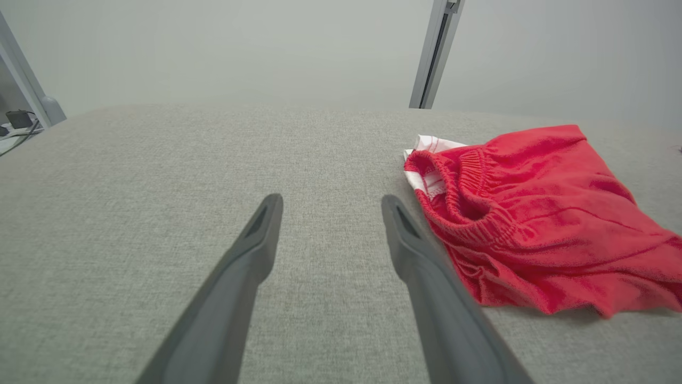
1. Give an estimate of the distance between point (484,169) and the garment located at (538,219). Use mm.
The garment located at (538,219) lies at a distance from point (484,169) of about 57 millimeters.
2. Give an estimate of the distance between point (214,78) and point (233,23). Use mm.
Point (233,23) lies at a distance from point (214,78) of about 142 millimeters.
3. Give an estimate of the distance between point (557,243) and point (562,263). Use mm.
Point (562,263) lies at a distance from point (557,243) of about 12 millimeters.
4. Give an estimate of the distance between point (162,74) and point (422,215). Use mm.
Point (422,215) lies at a distance from point (162,74) of about 730 millimeters.
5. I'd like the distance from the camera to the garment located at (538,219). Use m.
The garment located at (538,219) has a depth from the camera of 0.143 meters.
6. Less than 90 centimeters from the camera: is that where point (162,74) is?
yes
